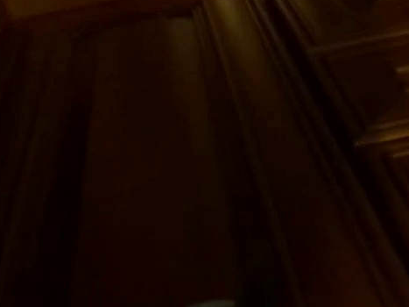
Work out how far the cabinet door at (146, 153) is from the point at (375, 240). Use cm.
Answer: 19
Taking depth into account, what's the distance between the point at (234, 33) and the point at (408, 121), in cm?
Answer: 26
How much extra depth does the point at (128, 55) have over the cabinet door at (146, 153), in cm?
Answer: 18
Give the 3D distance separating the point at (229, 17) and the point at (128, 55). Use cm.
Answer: 12
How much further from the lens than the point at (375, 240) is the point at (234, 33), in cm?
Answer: 31
